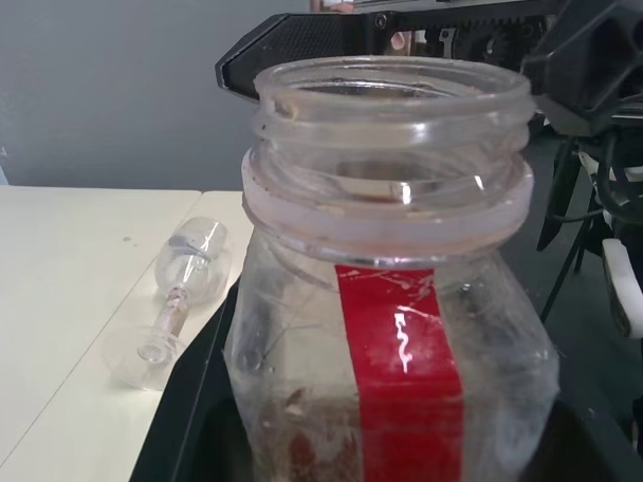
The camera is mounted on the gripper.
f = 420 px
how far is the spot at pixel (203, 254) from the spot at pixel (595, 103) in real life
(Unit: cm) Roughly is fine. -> About 40 cm, straight-line.
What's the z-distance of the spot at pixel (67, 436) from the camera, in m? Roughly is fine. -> Somewhere near 0.30 m.
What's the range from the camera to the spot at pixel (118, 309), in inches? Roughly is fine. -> Its depth is about 16 in.
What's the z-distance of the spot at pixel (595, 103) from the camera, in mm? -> I'd estimate 83 mm.
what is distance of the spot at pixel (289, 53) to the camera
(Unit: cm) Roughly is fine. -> I'd estimate 12 cm.
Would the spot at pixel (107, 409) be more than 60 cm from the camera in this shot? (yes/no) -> No
